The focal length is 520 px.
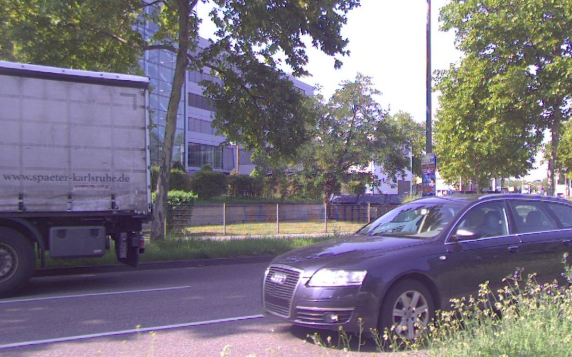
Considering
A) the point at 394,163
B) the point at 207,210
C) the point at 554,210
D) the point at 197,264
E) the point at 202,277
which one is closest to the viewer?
the point at 554,210

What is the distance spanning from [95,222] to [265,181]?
26.9m

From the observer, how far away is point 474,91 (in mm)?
22610

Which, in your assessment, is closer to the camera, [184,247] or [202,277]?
[202,277]

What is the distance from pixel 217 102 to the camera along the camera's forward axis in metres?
14.8

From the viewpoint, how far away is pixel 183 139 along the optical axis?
7105 centimetres

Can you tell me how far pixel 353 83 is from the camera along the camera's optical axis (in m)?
31.5

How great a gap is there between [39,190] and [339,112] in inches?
970

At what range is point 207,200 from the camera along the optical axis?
106ft

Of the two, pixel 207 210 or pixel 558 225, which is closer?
pixel 558 225

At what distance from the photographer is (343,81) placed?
3217cm

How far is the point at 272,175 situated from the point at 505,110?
16.1 metres

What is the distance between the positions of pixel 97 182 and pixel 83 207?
17.8 inches

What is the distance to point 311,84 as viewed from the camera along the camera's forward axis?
3363 cm

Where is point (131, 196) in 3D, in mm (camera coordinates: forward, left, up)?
(9057, 2597, -294)

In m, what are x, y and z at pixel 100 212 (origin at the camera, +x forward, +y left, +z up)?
(9.05, 3.10, -0.55)

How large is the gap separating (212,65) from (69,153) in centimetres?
738

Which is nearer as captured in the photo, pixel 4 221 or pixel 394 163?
pixel 4 221

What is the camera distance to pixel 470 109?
23823 mm

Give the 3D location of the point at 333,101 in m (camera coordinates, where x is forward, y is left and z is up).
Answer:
(34.85, -3.21, 4.97)

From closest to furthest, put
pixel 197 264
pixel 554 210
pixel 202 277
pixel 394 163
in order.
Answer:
pixel 554 210 < pixel 202 277 < pixel 197 264 < pixel 394 163

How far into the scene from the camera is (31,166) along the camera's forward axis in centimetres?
840

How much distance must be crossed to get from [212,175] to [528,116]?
19190 millimetres
